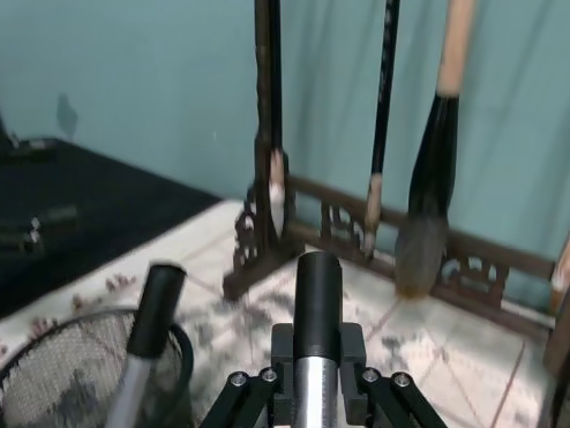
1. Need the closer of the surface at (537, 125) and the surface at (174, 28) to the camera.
The surface at (537, 125)
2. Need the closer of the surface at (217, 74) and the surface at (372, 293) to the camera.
The surface at (372, 293)
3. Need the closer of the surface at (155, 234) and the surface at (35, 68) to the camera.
The surface at (155, 234)
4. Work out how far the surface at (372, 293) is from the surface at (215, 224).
8.4 inches
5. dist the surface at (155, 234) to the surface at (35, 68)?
18.1 inches
